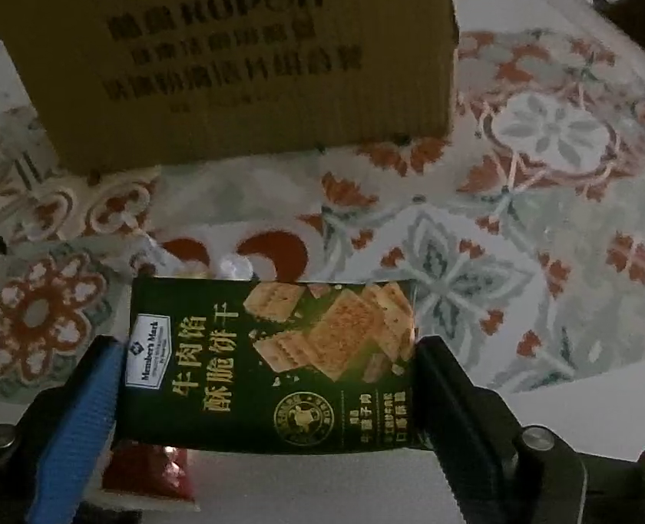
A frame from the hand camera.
range delta point [340, 11] minus point [237, 423]	0.08 meters
dist the green beef cracker packet at [273, 363] to point [159, 1]	0.17 meters
depth at the green beef cracker packet at [273, 363]	0.11 meters
shallower of point [531, 144] and point [159, 1]	point [159, 1]
point [414, 424] distance from point [237, 423]	0.04 meters
further back: point [441, 63] or point [557, 490]	point [441, 63]
point [414, 424] observed depth	0.10 meters
distance point [557, 490] to point [340, 11]	0.19 meters
